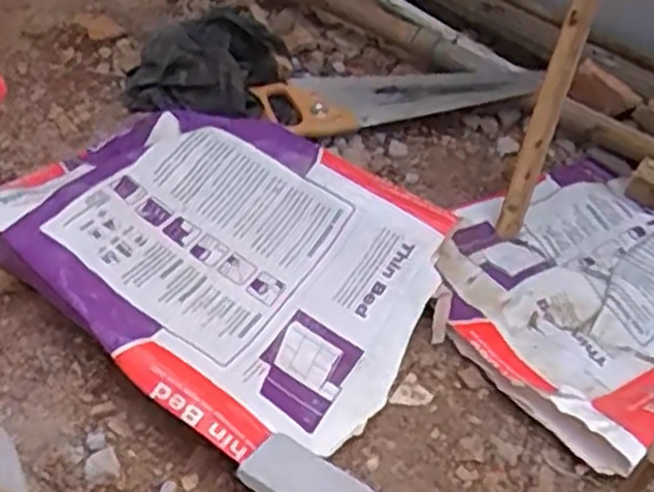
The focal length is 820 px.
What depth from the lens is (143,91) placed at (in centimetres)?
120.7

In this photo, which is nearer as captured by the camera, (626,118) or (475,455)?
(475,455)

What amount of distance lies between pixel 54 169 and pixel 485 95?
62.2 cm

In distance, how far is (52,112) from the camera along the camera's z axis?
1205 mm

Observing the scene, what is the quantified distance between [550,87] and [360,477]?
0.545 meters

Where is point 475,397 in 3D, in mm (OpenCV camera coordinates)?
(171, 175, 945)

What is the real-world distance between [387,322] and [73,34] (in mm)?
734

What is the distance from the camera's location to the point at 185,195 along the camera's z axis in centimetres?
102.9

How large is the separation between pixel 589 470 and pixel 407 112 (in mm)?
592

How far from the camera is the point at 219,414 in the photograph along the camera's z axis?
2.750 feet

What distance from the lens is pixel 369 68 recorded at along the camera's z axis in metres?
1.344

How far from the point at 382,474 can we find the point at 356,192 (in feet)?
1.162

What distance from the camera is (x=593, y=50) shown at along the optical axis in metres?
1.288

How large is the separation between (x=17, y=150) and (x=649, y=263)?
0.873m

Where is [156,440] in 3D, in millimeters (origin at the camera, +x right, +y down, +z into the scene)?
(-182, 208, 876)

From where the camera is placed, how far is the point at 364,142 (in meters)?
1.209

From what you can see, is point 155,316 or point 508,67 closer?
point 155,316

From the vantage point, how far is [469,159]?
1215 millimetres

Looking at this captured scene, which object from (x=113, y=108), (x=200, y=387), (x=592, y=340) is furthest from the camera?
(x=113, y=108)

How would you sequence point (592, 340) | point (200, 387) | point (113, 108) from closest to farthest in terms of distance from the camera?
1. point (200, 387)
2. point (592, 340)
3. point (113, 108)

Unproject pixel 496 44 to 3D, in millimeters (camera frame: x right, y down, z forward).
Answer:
(284, -336, 1363)

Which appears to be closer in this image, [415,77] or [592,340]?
[592,340]

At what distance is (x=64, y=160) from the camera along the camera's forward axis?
110.9 centimetres
